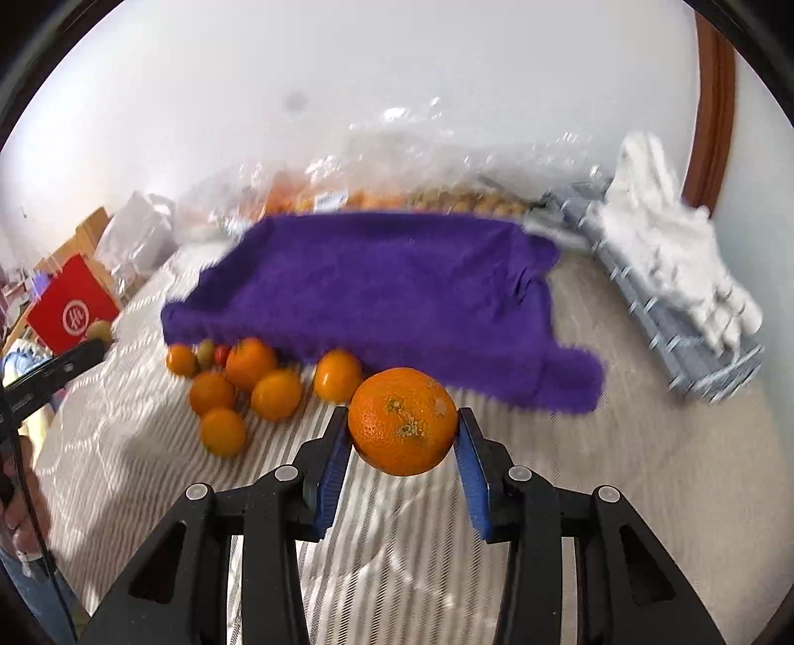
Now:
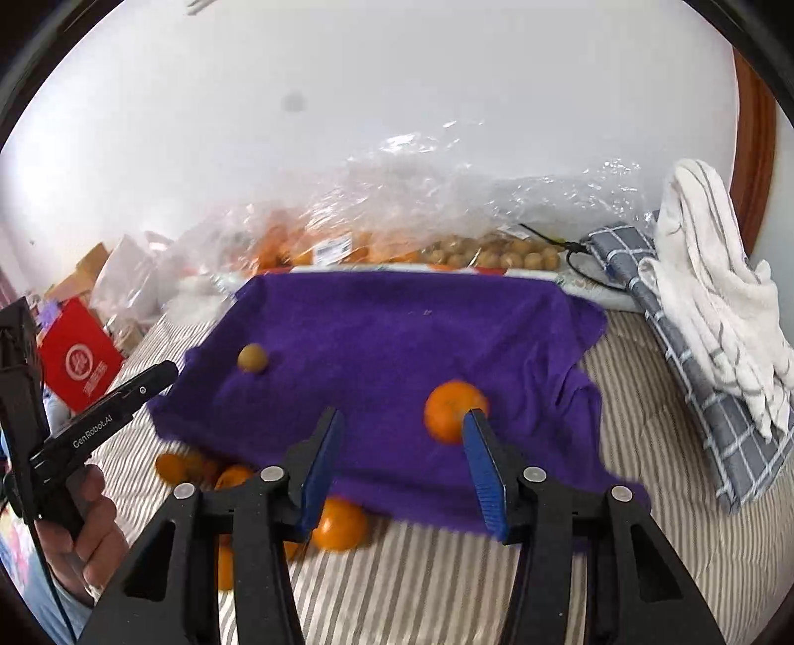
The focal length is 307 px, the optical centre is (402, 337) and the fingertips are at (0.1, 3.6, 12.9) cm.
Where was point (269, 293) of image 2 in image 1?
[276, 228]
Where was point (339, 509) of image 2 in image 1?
[337, 361]
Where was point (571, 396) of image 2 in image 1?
[526, 286]
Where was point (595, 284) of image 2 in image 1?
[551, 226]
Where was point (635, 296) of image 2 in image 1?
[584, 231]
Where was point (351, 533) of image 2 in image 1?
[347, 379]
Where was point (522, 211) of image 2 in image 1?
[493, 170]
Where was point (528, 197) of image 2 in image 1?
[498, 159]
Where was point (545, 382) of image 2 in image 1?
[505, 282]
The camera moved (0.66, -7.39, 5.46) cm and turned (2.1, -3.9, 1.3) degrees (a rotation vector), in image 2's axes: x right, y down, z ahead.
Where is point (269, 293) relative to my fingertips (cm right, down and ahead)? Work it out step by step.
Same point in image 1: (276, 228)
Lens distortion: too large to triangulate
Depth by eye: about 33.0 cm
Right of the camera: about -15.4 cm
Down from the camera: about -5.1 cm
Offset = (right, down, depth) - fingertips = (-15.4, -5.1, 33.0) - (0.1, 3.6, 12.9) = (-15.5, -8.7, 20.1) cm
Is that point where the fingertips would close? no
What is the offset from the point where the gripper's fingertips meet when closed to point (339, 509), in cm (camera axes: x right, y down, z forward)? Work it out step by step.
Same point in image 1: (337, 361)
Lens distortion: too large to triangulate
Depth by eye: about 15.1 cm
Right of the camera: about -3.5 cm
Down from the camera: about 9.7 cm
Offset = (right, down, depth) - fingertips = (-3.5, 9.7, 15.1) - (0.1, 3.6, 12.9) = (-3.6, 6.1, 2.2) cm
Is that point where the fingertips would close? no
